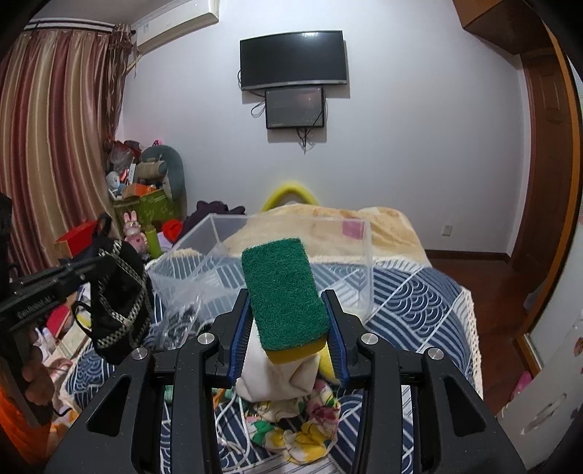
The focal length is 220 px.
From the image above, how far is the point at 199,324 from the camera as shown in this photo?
0.21m

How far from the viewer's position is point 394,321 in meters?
0.22

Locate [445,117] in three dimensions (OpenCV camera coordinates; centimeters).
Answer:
(114.6, -89.4, 111.6)

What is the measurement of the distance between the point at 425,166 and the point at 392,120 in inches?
15.73

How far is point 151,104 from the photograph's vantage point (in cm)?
146.3

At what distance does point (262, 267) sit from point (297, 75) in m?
1.54

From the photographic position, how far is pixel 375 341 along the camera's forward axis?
0.236 feet

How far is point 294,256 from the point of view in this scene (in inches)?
4.57

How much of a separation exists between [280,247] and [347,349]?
0.07 metres

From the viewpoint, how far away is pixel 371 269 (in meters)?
0.21

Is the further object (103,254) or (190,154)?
(190,154)

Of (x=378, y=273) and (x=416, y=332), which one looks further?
(x=378, y=273)

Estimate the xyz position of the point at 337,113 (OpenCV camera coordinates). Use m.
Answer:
(0.356, -0.871, 1.308)

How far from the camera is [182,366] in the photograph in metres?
0.06

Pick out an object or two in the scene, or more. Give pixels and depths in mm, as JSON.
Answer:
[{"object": "blue-and-white patterned quilt", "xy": [411, 291], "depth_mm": 247}, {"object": "white cloth", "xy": [269, 379], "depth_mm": 154}, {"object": "small bag", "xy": [120, 310], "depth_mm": 163}, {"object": "sponge", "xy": [282, 291], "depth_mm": 106}]

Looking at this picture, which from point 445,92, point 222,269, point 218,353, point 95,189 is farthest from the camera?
point 95,189

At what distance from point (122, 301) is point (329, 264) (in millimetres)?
277

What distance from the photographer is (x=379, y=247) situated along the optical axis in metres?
0.71
